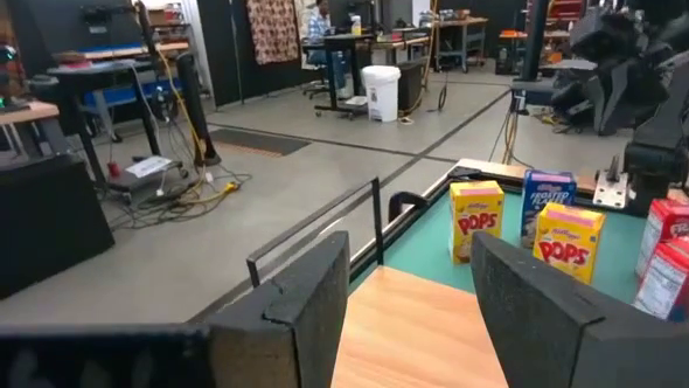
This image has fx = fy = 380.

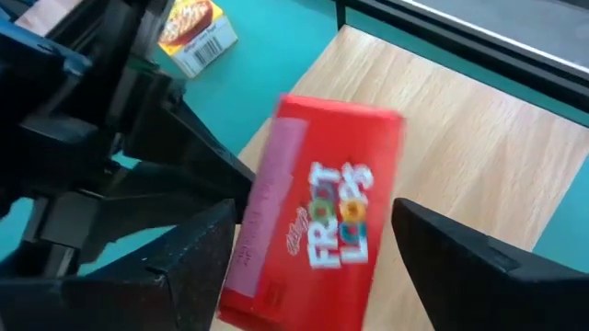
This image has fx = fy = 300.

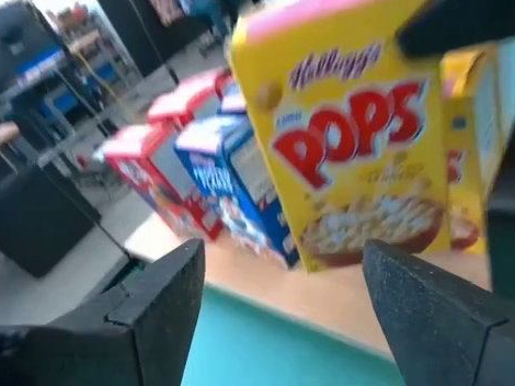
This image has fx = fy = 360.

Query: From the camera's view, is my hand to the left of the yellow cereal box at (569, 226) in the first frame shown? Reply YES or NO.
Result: YES
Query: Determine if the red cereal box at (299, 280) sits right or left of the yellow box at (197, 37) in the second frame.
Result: Right
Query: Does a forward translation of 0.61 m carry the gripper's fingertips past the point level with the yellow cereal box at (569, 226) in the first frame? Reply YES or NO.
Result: YES
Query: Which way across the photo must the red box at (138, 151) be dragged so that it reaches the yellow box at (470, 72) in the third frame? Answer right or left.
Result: Right
